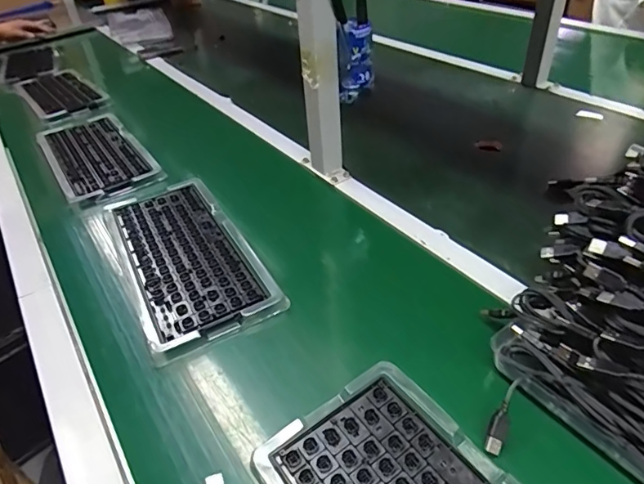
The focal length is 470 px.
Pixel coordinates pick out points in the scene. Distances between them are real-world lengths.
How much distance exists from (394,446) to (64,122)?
108.5cm

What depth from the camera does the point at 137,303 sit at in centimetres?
54.7

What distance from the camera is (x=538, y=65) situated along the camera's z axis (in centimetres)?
96.8

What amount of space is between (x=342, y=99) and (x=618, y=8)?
1215mm

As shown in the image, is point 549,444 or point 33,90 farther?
point 33,90

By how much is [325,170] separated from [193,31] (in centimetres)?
181.1

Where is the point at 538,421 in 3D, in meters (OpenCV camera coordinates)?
(0.273, 0.226, 0.591)

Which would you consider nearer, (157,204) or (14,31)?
(157,204)

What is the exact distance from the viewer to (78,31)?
1.803 m

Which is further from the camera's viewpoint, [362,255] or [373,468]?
[362,255]

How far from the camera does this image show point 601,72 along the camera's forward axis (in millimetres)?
1459

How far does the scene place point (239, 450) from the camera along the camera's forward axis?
16.31 inches

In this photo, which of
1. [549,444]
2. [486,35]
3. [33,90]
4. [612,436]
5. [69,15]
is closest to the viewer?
[612,436]

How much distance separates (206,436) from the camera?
0.419 meters

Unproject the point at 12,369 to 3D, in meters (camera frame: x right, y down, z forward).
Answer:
(-0.730, 0.300, 1.106)

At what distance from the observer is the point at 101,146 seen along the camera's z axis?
3.088 ft

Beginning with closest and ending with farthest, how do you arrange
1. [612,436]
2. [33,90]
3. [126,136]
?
1. [612,436]
2. [126,136]
3. [33,90]

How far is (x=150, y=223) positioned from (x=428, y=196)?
40.9cm

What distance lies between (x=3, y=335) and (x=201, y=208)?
2.251ft

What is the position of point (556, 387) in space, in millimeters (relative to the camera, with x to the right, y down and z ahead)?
(202, 125, 402)

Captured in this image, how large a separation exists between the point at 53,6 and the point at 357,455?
2.467 metres

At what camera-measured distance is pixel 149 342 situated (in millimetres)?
504

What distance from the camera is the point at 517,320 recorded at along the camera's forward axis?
1.530 feet
